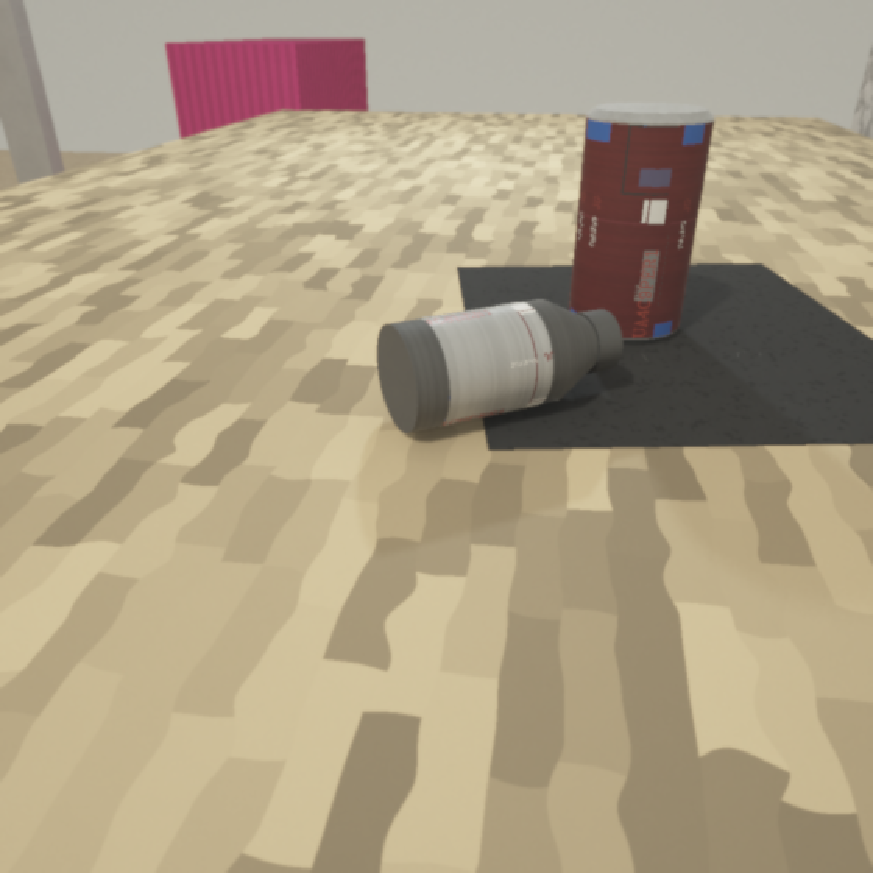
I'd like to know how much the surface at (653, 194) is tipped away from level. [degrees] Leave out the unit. 90
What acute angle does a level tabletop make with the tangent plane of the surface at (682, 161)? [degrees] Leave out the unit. 90
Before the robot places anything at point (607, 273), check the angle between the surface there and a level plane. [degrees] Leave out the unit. 90
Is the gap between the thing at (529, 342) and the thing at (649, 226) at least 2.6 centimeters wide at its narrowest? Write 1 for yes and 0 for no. 1
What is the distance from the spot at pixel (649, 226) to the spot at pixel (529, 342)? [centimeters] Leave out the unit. 11.8
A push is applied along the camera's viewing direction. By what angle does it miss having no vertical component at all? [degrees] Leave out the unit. 30
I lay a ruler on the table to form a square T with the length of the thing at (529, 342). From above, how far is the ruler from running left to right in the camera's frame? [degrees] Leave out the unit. 66
